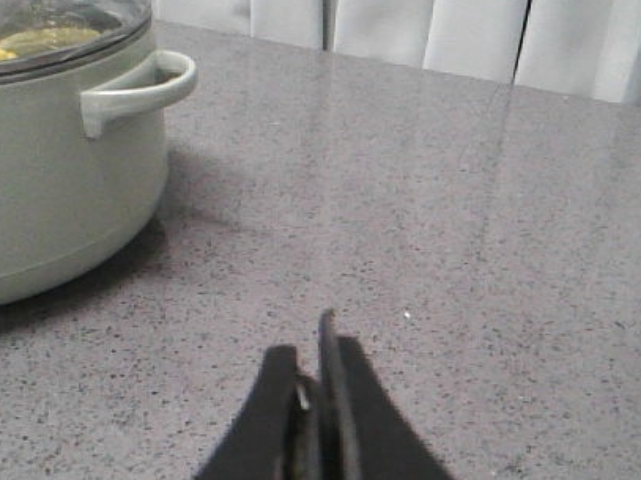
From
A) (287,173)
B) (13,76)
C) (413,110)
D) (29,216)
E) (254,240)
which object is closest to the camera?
(13,76)

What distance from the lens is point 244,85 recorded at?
0.717 metres

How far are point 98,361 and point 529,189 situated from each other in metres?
0.342

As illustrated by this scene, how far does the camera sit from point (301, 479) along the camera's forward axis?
8.7cm

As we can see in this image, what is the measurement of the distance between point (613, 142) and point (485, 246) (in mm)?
228

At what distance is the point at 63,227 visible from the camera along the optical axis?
0.394 metres

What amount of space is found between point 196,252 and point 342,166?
6.39 inches

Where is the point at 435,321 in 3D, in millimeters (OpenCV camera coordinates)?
(64, 45, 437)

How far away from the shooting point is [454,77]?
0.775m

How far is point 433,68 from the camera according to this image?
79.1 centimetres

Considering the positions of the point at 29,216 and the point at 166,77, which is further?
the point at 166,77

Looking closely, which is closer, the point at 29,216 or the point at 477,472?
the point at 477,472

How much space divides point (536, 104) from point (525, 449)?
439 millimetres

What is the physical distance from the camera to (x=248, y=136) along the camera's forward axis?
2.051ft

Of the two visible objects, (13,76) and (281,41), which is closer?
(13,76)

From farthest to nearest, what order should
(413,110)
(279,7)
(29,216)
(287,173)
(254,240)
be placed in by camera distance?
(279,7), (413,110), (287,173), (254,240), (29,216)

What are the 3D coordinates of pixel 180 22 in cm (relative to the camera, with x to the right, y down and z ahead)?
(-15.9, -24.6, 86.3)

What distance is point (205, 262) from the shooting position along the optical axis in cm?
46.9

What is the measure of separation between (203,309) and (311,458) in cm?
34.1

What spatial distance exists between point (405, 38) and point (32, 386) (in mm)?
551

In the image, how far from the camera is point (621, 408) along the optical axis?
0.390 meters

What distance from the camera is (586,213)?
55.4 centimetres

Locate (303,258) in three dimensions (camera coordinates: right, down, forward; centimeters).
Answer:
(-1.1, 1.2, 48.0)
